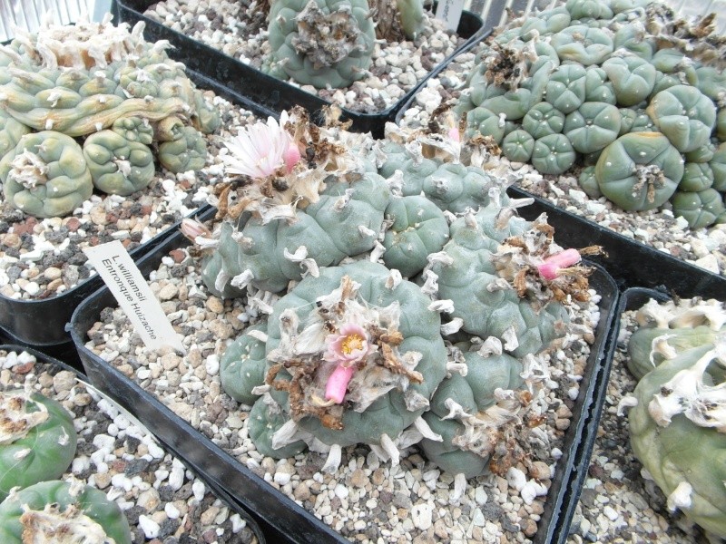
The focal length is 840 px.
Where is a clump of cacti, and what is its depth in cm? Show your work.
Location: (384, 295)
Edge pixels: (223, 156), (528, 406)
Size in the image = sqrt((528 - 223)^2 + (406 - 156)^2) = 394 px
Real size ≈ 14.1 cm
Depth = focal length * real size / size in the image = 840 * 14.1 / 394 = 30.1 cm
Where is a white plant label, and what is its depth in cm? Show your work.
Location: (133, 295)
Edge pixels: (99, 244), (181, 352)
Size in the image = sqrt((181 - 99)^2 + (352 - 244)^2) = 136 px
Real size ≈ 5.5 cm
Depth = focal length * real size / size in the image = 840 * 5.5 / 136 = 34.0 cm
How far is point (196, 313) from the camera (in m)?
0.361
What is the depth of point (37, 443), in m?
0.309
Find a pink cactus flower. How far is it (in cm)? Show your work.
Location: (344, 358)
Edge pixels: (331, 400), (355, 324)
Size in the image = sqrt((355 - 331)^2 + (400 - 324)^2) = 80 px
Real size ≈ 2.5 cm
Depth = focal length * real size / size in the image = 840 * 2.5 / 80 = 26.2 cm
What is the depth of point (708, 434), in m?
0.302
